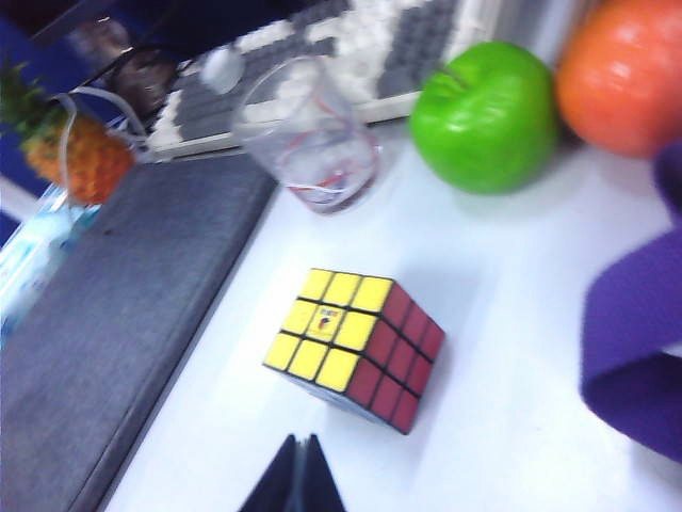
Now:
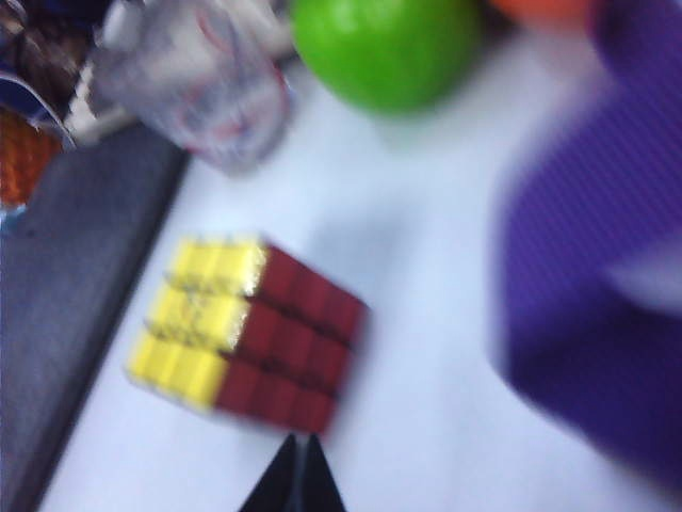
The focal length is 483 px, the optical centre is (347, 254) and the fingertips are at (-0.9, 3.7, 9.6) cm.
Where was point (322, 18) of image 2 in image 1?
[439, 118]
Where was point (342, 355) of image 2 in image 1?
[429, 368]
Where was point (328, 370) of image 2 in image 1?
[419, 379]
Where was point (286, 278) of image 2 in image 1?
[401, 306]
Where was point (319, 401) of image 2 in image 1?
[411, 401]
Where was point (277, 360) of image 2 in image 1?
[390, 366]
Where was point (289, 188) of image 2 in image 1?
[376, 232]
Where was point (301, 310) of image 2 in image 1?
[408, 332]
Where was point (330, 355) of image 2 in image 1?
[422, 368]
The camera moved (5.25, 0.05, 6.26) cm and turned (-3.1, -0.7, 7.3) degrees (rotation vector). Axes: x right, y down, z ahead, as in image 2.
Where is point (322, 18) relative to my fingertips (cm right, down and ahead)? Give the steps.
In image 1: (439, 118)
Lens distortion: small
Without the rotation = (439, 118) rotated by (3.1, 0.7, -7.3) degrees = (427, 78)
Disparity in x = 427 − 322 = 105 px
Pixels from centre = 427 − 347 = 80 px
Depth = (focal length × move right − pixels from centre × move ahead) ÷ disparity = (483 × 5.25 − 80 × 6.26) ÷ 105 = (2535.75 − 500.8) ÷ 105 = 2034.95 ÷ 105 = 19.4 cm
Right of the camera = (x − centre x) × depth ÷ focal length = (322 − 347) × 19.4 ÷ 483 = -1.0 cm
Down from the camera = (y − centre y) × depth ÷ focal length = (18 − 254) × 19.4 ÷ 483 = -9.5 cm
From the fingertips = (right, down, depth) − fingertips = (-1.0, -9.5, 19.4) − (-0.9, 3.7, 9.6) = (-0.1, -13.2, 9.8) cm
If I closed now, would that point be between the fingertips? no
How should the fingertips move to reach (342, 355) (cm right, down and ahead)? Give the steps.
In image 1: (429, 368)
Lens distortion: small
Without the rotation = (429, 368) rotated by (3.1, 0.7, -7.3) degrees = (446, 329)
Disparity in x = 446 − 342 = 104 px
Pixels from centre = 446 − 347 = 99 px
Depth = (focal length × move right − pixels from centre × move ahead) ÷ disparity = (483 × 5.25 − 99 × 6.26) ÷ 104 = (2535.75 − 619.74) ÷ 104 = 1916.01 ÷ 104 = 18.4 cm
Right of the camera = (x − centre x) × depth ÷ focal length = (342 − 347) × 18.4 ÷ 483 = -0.2 cm
Down from the camera = (y − centre y) × depth ÷ focal length = (355 − 254) × 18.4 ÷ 483 = 3.8 cm
From the fingertips = (right, down, depth) − fingertips = (-0.2, 3.8, 18.4) − (-0.9, 3.7, 9.6) = (0.7, 0.1, 8.8) cm
If I closed now, would that point be between the fingertips? no
